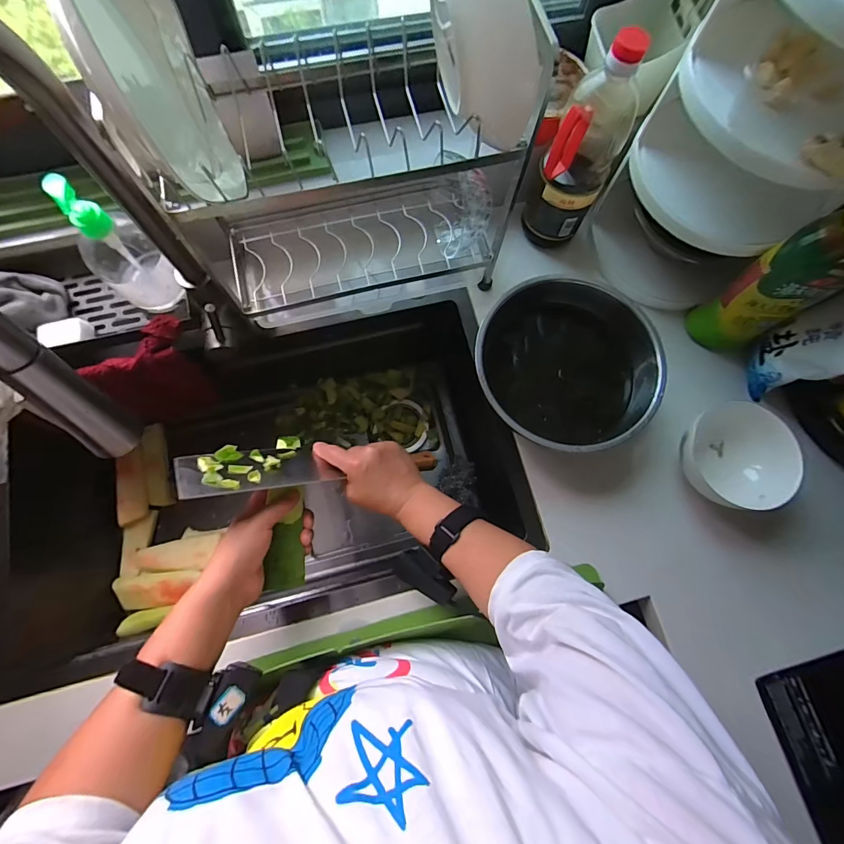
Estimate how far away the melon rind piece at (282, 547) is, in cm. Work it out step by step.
Edge pixels: (286, 488), (284, 591)
Actual size ≈ 11.8 cm
Size in the image = sqrt((286 - 284)^2 + (591 - 488)^2) = 103 px
Focal length ≈ 400 px
Distance = focal length * actual size / size in the image = 400 * 11.8 / 103 = 45.8 cm
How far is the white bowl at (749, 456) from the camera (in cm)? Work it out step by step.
Edge pixels: (680, 458), (803, 458)
Actual size ≈ 15.4 cm
Size in the image = 803 - 680 = 123 px
Distance = focal length * actual size / size in the image = 400 * 15.4 / 123 = 50.1 cm
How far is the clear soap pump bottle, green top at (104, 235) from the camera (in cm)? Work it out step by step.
Edge pixels: (44, 175), (173, 311)
Actual size ≈ 20.9 cm
Size in the image = sqrt((173 - 44)^2 + (311 - 175)^2) = 187 px
Distance = focal length * actual size / size in the image = 400 * 20.9 / 187 = 44.7 cm
